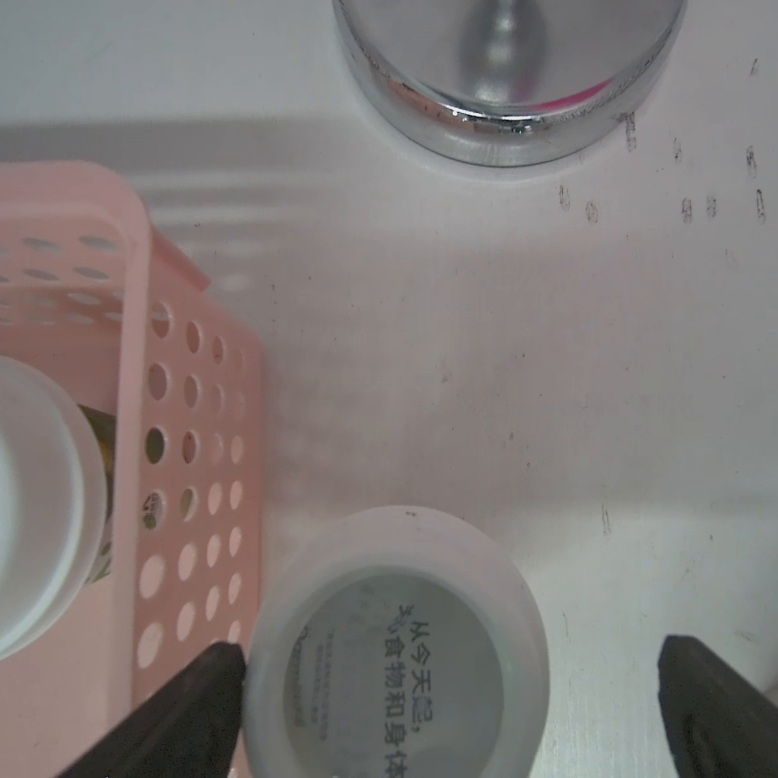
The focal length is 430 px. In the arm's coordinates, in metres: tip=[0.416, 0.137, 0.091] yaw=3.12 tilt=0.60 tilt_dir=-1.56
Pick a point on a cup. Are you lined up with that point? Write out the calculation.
Cup: at (397, 647)
Spot straight below the gripper: (441, 653)
Gap right in the picture ≈ -0.010 m
Gap up in the picture ≈ 0.001 m
Picture right, in the arm's axes = (cos(yaw), sin(yaw)) = (cos(3.12), sin(3.12)) = (-1.000, 0.022)
Picture up, in the arm's axes = (-sin(yaw), cos(yaw)) = (-0.022, -1.000)
Move = gap right · picture right + gap up · picture up = -0.010 · (-1.000, 0.022) + 0.001 · (-0.022, -1.000) = (0.010, -0.001) m
Goal = tip + move = (0.416, 0.137) + (0.010, -0.001) = (0.426, 0.136) m
Distance to move = √(0.010² + (-0.001)²) = 0.010 m
Lined up (within 0.02 m)? 0.010 < 0.02, so yes
